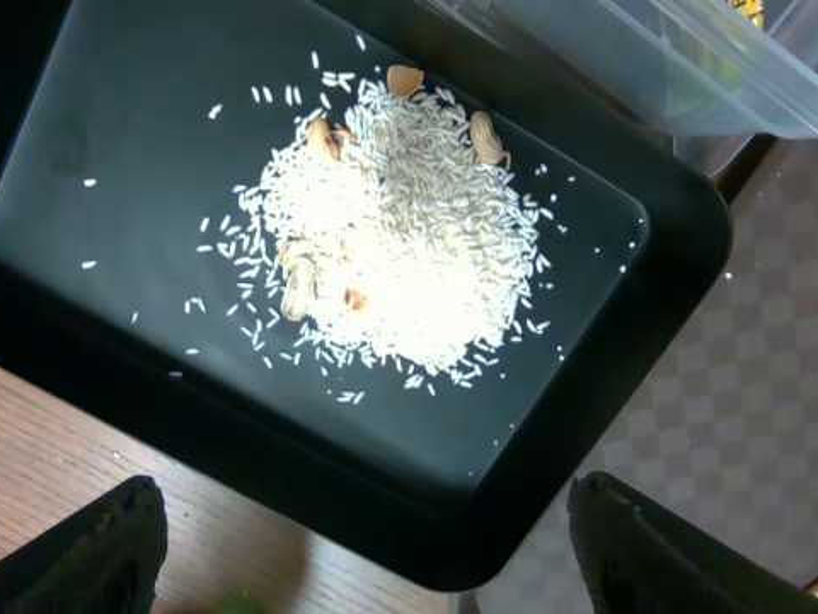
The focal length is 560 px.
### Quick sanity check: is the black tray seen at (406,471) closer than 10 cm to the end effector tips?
no

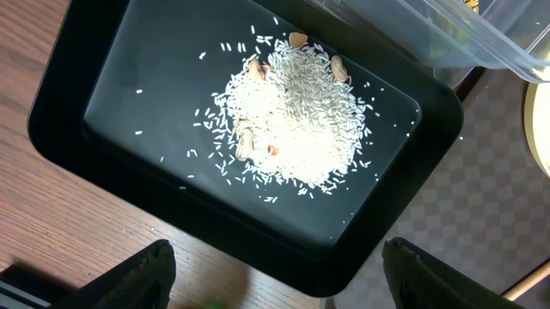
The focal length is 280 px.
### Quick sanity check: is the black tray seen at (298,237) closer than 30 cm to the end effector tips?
yes

